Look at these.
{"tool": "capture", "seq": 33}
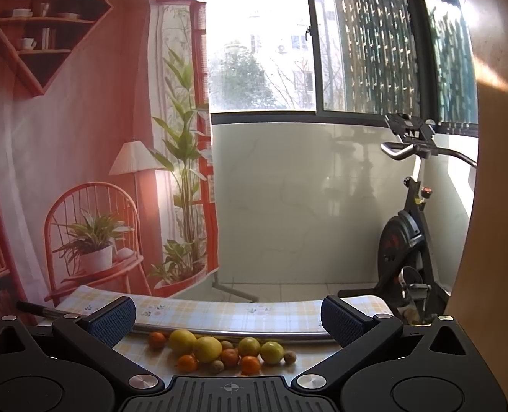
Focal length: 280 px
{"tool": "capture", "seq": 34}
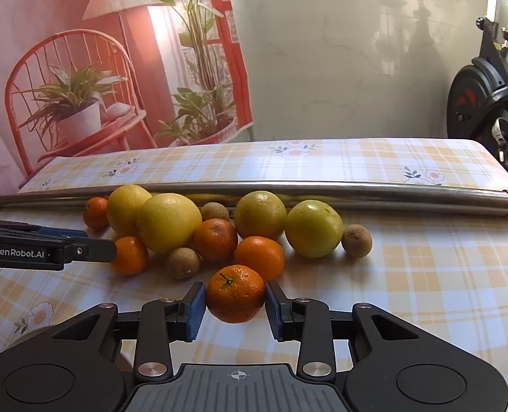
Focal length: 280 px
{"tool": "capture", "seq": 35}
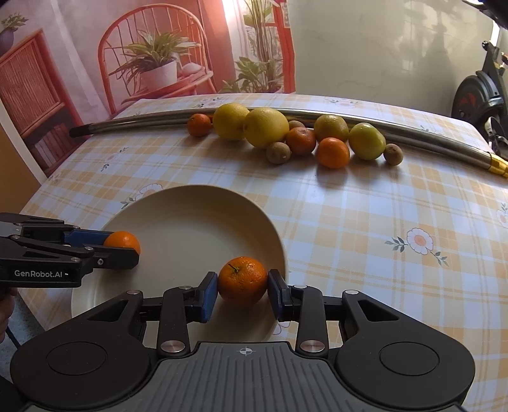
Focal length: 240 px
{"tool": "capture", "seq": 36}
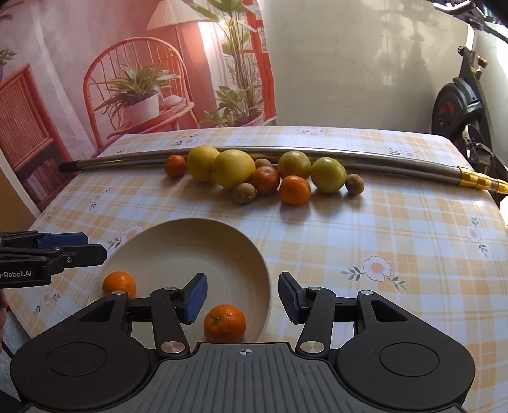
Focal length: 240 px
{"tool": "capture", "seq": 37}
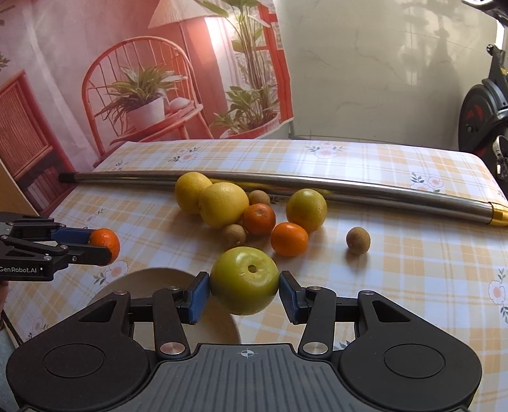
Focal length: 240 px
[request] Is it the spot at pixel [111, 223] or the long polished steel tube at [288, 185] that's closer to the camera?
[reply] long polished steel tube at [288, 185]
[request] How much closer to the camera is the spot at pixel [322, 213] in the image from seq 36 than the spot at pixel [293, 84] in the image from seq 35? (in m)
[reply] 0.81
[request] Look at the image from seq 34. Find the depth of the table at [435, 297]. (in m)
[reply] 0.18
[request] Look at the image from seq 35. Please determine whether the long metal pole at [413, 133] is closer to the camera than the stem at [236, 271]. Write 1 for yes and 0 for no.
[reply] 0
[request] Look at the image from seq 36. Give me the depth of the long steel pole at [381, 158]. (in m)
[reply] 0.29
